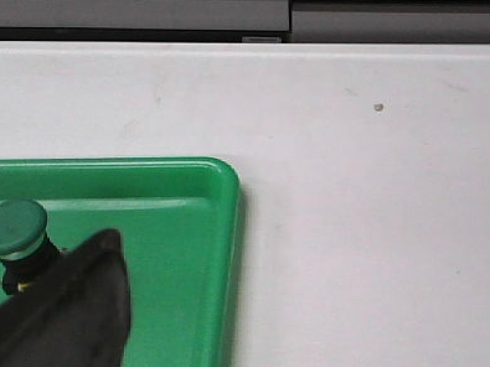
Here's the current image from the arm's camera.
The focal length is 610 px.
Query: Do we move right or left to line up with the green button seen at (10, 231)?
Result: Left.
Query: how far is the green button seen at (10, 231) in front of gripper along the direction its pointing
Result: 0.203 m.
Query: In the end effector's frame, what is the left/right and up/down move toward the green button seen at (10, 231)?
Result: 0.174 m left, 0.121 m down.
